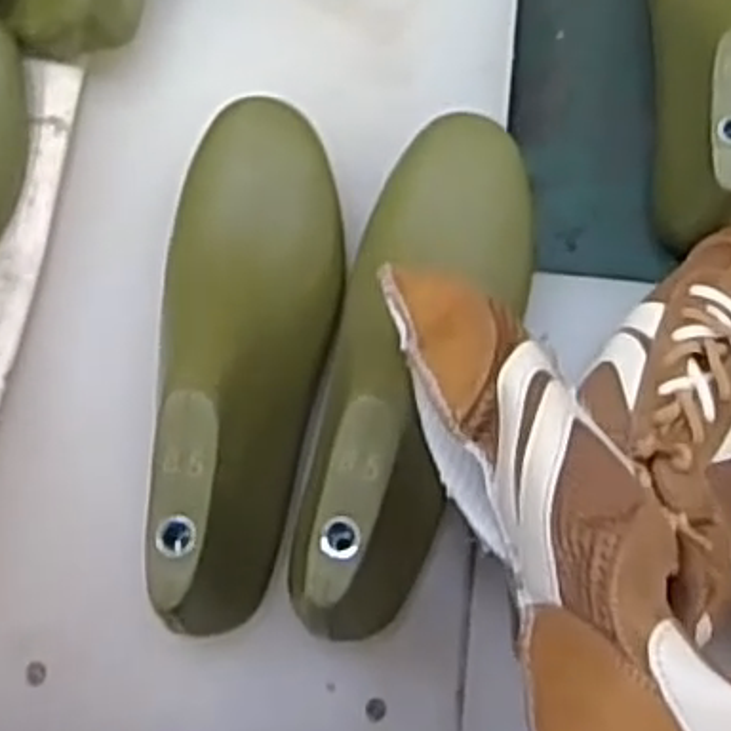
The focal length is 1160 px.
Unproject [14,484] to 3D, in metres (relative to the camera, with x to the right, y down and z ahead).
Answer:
(-0.166, 0.056, 0.565)

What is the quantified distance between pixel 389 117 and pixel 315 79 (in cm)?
4.6

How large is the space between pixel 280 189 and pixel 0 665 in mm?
255

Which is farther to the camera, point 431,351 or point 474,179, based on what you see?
point 474,179

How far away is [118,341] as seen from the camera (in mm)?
582

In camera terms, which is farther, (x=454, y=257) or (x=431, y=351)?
(x=454, y=257)

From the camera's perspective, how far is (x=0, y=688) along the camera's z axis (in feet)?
1.781

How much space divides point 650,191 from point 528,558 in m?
0.338

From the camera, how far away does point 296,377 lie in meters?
0.548

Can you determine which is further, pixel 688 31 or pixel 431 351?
pixel 688 31

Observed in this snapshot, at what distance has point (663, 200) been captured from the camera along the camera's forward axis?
61.9 centimetres

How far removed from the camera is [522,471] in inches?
14.04

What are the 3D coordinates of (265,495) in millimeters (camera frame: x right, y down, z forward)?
(-45, 58, 531)

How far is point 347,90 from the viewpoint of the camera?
622mm

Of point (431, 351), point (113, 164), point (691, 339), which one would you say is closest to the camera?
point (431, 351)

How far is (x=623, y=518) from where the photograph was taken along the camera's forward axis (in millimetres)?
336

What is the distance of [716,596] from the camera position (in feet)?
1.627

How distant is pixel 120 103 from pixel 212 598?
27.3 centimetres

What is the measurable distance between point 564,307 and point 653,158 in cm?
11.1

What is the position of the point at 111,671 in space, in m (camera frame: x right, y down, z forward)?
(-0.115, 0.138, 0.546)

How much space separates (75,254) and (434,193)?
187 mm

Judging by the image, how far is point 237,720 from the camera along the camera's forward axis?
0.539 m

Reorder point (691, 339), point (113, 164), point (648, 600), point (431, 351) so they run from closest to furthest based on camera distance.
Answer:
point (648, 600) → point (431, 351) → point (691, 339) → point (113, 164)
